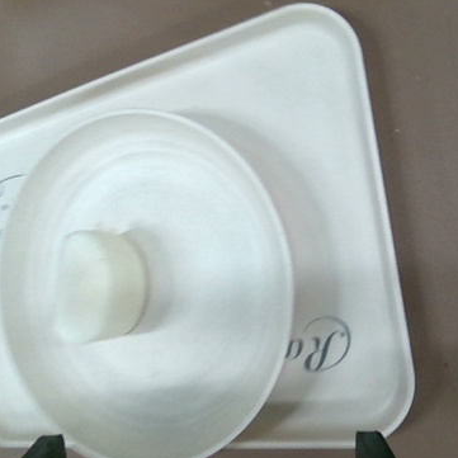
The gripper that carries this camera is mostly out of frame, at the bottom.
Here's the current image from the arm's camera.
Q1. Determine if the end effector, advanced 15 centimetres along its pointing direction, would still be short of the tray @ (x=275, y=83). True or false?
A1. false

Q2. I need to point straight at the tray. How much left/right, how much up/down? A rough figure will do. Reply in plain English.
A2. To point right at the tray, I need to shift 3 centimetres to the right and 14 centimetres up.

